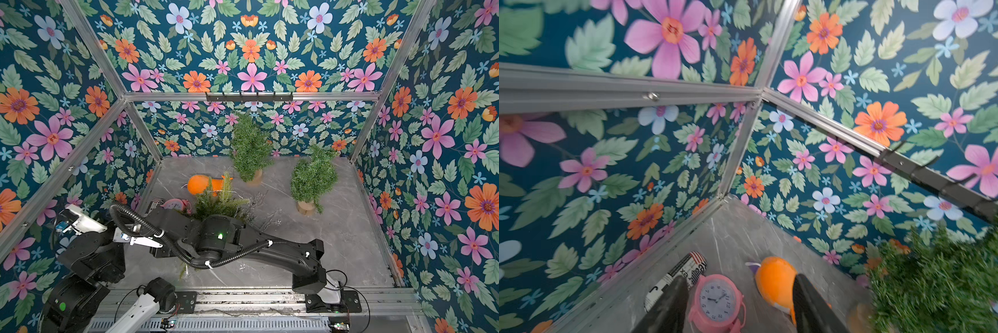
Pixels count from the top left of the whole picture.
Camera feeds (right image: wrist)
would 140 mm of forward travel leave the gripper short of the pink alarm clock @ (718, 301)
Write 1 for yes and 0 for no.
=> 1
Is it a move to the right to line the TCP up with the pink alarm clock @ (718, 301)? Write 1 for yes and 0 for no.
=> 0
